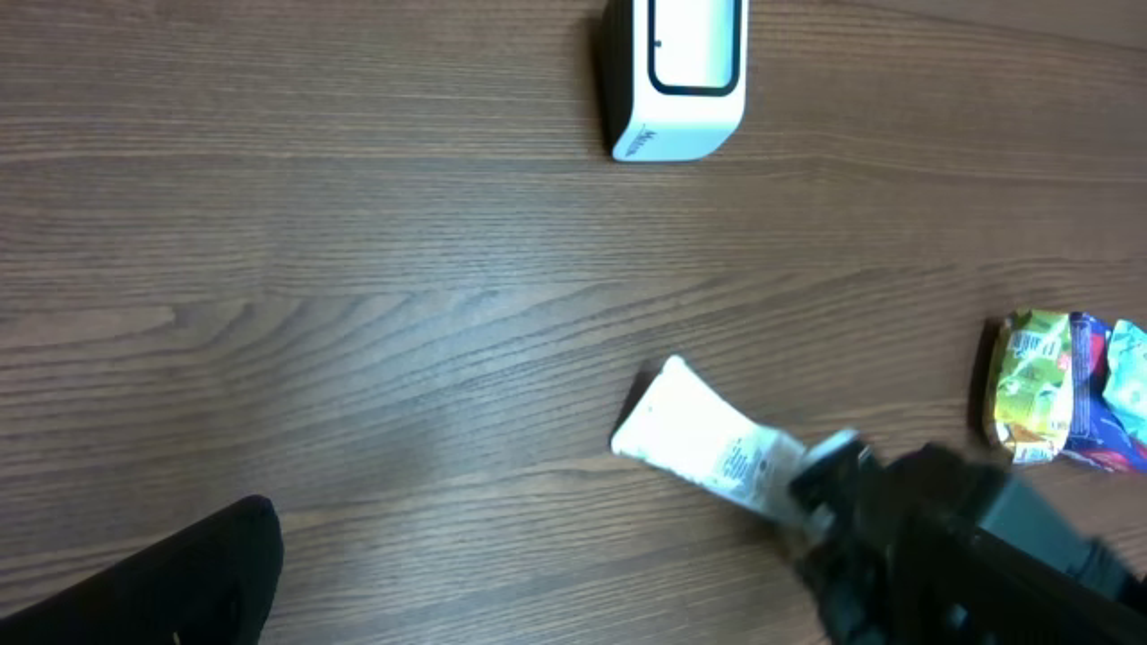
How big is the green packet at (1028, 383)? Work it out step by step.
Real size: about 13.7 cm
Opposite edges: (1028, 310), (1028, 463)
Apparent size = 463 - 310 = 153 px
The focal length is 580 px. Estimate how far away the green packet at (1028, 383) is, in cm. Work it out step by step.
Distance from the camera = focal length * real size / apparent size = 580 * 13.7 / 153 = 51.9 cm
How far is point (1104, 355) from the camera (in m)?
0.524
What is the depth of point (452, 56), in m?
0.398
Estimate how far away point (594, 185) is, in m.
0.425
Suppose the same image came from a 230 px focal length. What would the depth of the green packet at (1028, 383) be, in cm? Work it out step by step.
Distance from the camera = focal length * real size / apparent size = 230 * 13.7 / 153 = 20.6 cm
